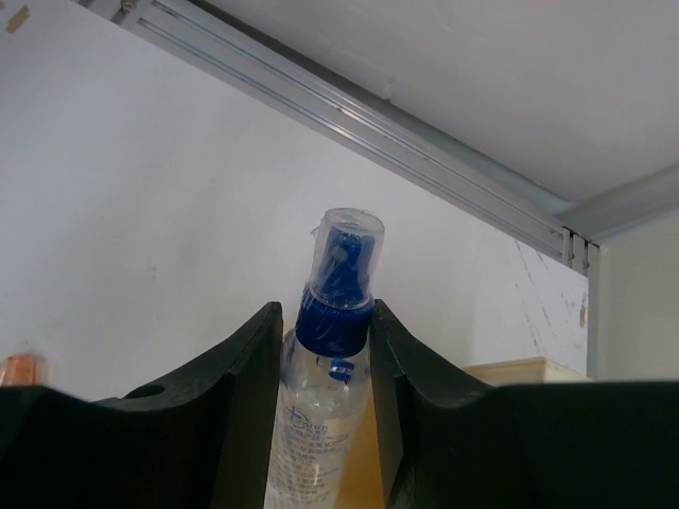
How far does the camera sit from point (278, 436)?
5.89 inches

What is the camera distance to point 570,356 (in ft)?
1.61

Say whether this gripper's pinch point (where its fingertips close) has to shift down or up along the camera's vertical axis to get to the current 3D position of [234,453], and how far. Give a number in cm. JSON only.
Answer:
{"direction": "down", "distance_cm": 1.9}

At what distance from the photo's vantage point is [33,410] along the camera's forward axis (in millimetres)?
34

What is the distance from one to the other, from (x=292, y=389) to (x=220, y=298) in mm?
227

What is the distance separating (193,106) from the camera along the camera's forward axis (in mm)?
389

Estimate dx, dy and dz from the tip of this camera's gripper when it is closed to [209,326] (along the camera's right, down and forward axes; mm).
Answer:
(-101, 36, 188)

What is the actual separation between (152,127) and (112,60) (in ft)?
0.24

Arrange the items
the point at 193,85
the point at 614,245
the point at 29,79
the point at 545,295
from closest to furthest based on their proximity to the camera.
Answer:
the point at 29,79, the point at 193,85, the point at 545,295, the point at 614,245

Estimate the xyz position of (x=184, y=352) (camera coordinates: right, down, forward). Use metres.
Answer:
(-0.122, 0.074, 0.323)

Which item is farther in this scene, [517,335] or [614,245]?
[614,245]

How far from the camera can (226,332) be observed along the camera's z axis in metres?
0.34

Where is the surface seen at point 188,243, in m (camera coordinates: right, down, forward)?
(-0.128, -0.012, 0.349)

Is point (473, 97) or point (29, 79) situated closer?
point (29, 79)

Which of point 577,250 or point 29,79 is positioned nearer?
point 29,79

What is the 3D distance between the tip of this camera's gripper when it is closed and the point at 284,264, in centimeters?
23.5

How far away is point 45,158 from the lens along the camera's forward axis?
32.3 centimetres

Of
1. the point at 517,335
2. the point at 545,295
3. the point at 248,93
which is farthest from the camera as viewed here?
the point at 545,295

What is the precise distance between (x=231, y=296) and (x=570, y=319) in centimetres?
40.8

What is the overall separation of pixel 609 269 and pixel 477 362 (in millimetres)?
276

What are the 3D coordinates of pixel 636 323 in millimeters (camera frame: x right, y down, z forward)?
(356, 80, 501)

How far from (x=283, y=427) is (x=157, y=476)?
0.10 m

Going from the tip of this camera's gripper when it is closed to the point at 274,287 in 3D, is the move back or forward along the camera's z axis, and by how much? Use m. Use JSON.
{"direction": "forward", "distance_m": 0.219}

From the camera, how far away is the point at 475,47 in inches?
18.23

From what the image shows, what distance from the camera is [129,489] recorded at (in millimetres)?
49

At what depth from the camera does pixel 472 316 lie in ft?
1.48

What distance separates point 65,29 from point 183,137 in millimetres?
135
